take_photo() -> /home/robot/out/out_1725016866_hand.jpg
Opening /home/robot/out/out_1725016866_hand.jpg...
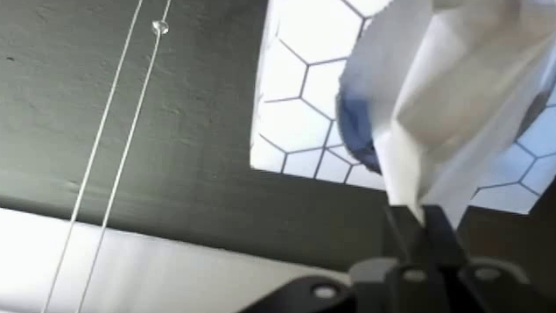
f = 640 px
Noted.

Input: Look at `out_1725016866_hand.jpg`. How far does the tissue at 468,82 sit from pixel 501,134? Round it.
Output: roughly 2 cm
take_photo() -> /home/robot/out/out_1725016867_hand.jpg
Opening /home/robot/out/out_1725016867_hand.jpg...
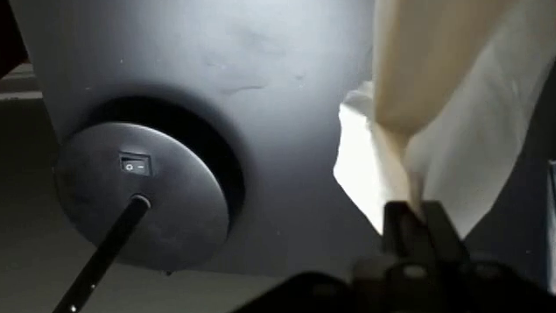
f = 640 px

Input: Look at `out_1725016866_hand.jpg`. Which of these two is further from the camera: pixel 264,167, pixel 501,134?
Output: Pixel 264,167 is further.
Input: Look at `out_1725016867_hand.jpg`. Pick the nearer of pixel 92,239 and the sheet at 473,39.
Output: the sheet at 473,39
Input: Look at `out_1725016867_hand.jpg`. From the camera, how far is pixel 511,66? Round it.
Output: 18 cm.
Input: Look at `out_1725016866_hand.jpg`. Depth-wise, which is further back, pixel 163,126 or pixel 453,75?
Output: That's pixel 163,126.
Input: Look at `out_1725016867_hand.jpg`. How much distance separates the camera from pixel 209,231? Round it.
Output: Roughly 41 cm from the viewpoint.
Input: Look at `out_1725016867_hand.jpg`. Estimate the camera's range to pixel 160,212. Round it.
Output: It's 41 cm away.
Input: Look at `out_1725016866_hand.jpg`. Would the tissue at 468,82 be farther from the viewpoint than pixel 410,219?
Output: yes
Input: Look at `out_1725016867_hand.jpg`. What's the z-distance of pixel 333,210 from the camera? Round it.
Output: Close to 42 cm.
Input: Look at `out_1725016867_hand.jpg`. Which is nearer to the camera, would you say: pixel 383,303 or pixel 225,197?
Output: Pixel 383,303, it seems.
